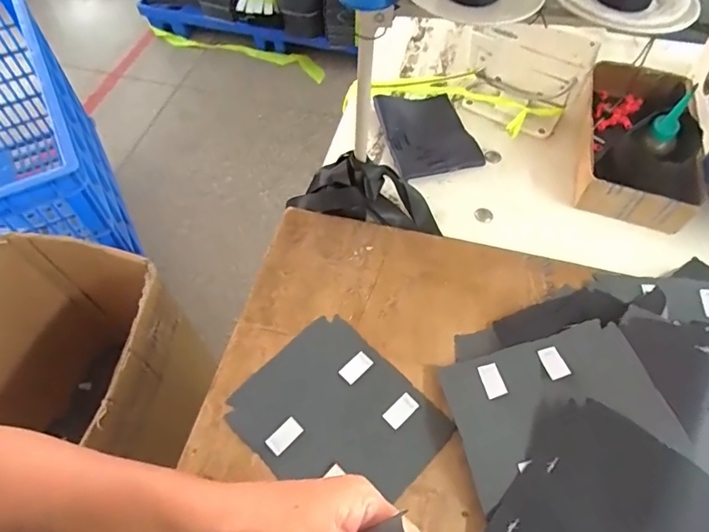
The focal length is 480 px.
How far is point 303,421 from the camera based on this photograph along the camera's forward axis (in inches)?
20.30

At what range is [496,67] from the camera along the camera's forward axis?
0.746 m

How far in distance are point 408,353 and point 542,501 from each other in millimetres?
194

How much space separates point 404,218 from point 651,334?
32.2 centimetres

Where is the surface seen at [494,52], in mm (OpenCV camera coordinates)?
(209, -318, 723)

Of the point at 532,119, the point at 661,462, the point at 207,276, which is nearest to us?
the point at 661,462

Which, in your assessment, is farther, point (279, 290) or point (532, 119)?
point (532, 119)

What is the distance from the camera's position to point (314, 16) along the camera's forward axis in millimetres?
2054

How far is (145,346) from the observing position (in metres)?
0.819

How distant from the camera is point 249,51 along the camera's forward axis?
245.7cm

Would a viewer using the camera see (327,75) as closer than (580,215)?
No

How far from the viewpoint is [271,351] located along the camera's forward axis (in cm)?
56.1

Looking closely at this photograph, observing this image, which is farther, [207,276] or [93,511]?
[207,276]

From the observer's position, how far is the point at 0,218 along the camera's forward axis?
1.024 meters

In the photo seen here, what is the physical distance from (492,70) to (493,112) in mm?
63

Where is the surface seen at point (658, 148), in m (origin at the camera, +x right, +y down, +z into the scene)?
(0.385, -0.148, 0.613)

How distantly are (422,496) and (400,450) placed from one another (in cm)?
4.7

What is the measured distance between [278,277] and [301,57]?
192.7cm

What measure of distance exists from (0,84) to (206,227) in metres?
1.094

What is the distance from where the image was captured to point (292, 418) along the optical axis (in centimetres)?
51.5

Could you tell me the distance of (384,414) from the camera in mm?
514

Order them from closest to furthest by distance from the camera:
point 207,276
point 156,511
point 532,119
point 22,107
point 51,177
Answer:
1. point 156,511
2. point 532,119
3. point 51,177
4. point 207,276
5. point 22,107

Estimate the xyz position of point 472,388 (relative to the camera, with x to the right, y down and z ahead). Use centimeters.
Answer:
(12.6, 13.1, 51.9)
